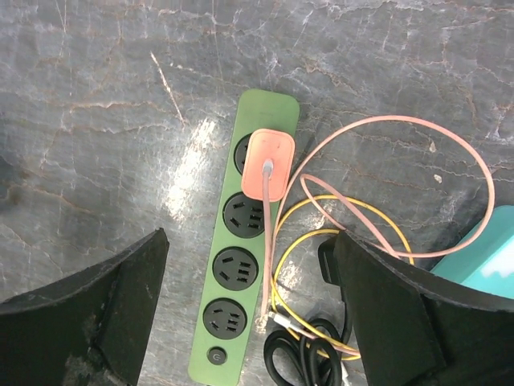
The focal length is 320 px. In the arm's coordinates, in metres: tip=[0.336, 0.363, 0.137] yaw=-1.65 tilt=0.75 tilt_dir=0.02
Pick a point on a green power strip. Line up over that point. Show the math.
Green power strip: pixel (217, 358)
Spot straight below the gripper: (262, 206)
Gap right in the image: about -0.039 m
Gap up in the image: about -0.129 m
Image right, in the arm's axes = (cos(yaw), sin(yaw)) = (cos(-1.65), sin(-1.65)) = (-0.079, -0.997)
Image up, in the arm's axes = (-sin(yaw), cos(yaw)) = (0.997, -0.079)
Move = gap right * image right + gap up * image up = -0.039 * (-0.079, -0.997) + (-0.129) * (0.997, -0.079) = (-0.126, 0.049) m
Target = tip + move = (0.336, 0.363) + (-0.126, 0.049) = (0.210, 0.412) m
Distance to move = sqrt((-0.126)^2 + 0.049^2) = 0.135 m
Lined up already (within 0.02 m)? 0.135 >= 0.02, so no
